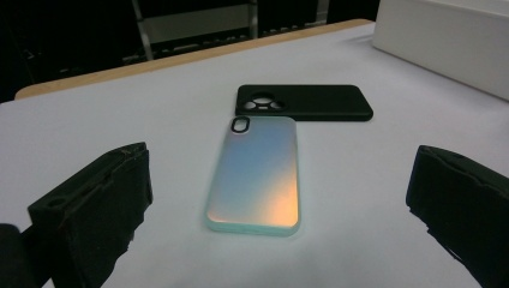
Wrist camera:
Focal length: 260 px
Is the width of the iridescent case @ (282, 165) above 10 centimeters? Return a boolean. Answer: False
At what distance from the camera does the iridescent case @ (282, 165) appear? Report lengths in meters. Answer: That's 0.24 meters.
